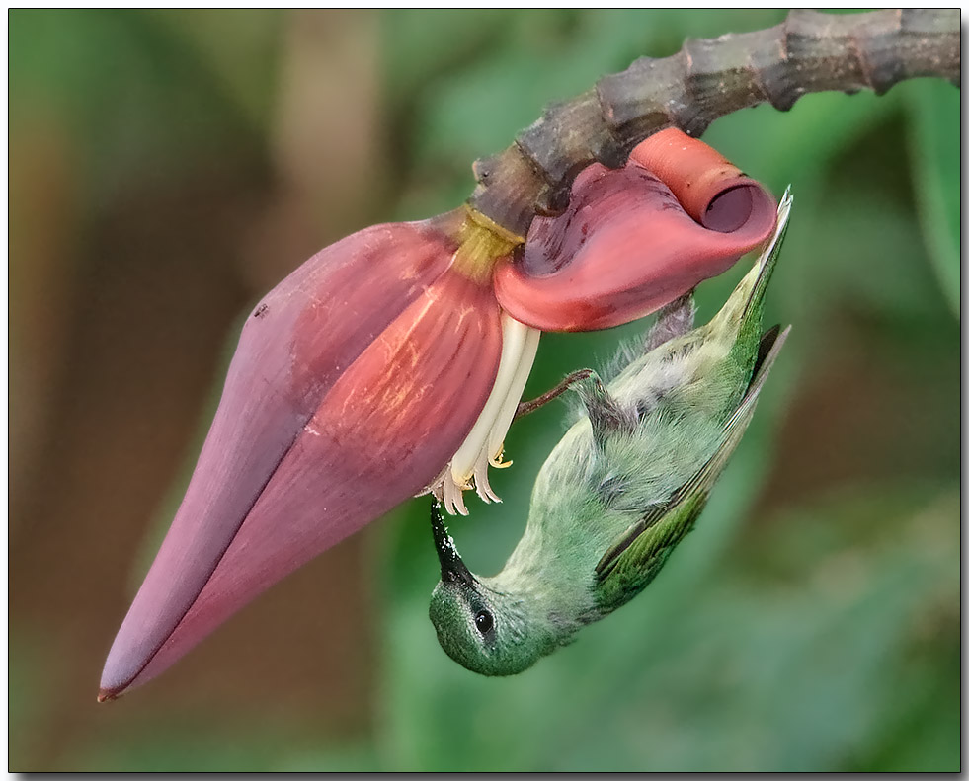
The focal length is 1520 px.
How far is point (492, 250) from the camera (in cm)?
26.2
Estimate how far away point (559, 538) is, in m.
0.323
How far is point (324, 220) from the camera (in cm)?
43.8
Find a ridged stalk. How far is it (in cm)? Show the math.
Pixel: (709, 96)
Edges: (476, 175), (958, 13)
Size in pixels = sqrt((958 - 476)^2 + (175 - 13)^2) = 508 px
Physical size: about 8.7 cm
Distance from the camera = focal length * physical size / size in pixels = 1520 * 8.7 / 508 = 26.0 cm
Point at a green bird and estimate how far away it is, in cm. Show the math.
Pixel: (615, 483)
Edges: (469, 668), (789, 195)
Size in pixels = sqrt((789 - 469)^2 + (668 - 195)^2) = 571 px
Physical size: about 11.9 cm
Distance from the camera = focal length * physical size / size in pixels = 1520 * 11.9 / 571 = 31.7 cm
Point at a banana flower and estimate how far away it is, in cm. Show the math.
Pixel: (415, 372)
Edges: (99, 698), (711, 150)
Size in pixels = sqrt((711 - 99)^2 + (698 - 150)^2) = 821 px
Physical size: about 13.9 cm
Distance from the camera = focal length * physical size / size in pixels = 1520 * 13.9 / 821 = 25.7 cm
